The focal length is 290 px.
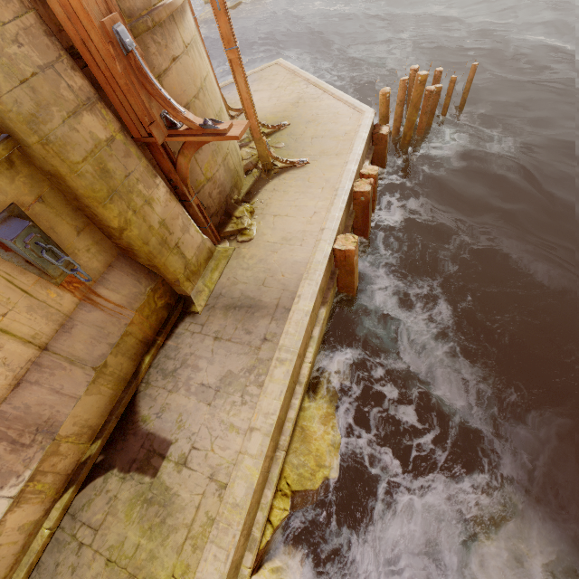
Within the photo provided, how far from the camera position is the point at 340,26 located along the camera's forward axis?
61.8ft

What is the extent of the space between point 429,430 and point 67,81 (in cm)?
756

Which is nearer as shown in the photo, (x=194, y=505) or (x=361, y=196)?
(x=194, y=505)

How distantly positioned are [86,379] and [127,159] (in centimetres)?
302

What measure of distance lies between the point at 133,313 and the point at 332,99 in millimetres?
8128

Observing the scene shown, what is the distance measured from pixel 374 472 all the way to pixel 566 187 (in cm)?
922

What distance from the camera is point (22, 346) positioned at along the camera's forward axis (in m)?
3.49

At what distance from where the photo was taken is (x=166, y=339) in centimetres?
500

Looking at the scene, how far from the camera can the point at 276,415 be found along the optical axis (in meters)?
3.94

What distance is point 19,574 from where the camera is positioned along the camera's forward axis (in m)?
3.41

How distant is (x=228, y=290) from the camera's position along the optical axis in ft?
17.5

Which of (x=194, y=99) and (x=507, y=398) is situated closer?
(x=194, y=99)

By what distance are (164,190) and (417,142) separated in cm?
830

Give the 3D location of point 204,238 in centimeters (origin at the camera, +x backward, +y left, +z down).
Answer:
(-537, 157, -95)

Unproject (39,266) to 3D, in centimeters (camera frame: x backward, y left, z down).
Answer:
(-340, 294, -27)

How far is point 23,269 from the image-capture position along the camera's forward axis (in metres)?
3.38

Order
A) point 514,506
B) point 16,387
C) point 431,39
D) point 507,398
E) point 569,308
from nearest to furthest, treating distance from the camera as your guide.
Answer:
point 16,387
point 514,506
point 507,398
point 569,308
point 431,39

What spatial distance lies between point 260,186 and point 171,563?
655 centimetres

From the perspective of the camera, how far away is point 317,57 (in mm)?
16766

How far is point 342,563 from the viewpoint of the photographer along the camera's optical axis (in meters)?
4.79

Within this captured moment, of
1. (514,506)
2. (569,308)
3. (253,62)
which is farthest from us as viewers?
(253,62)

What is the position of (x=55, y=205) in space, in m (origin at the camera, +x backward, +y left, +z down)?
(-3.59, 2.90, -1.04)

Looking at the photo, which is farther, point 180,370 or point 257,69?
point 257,69
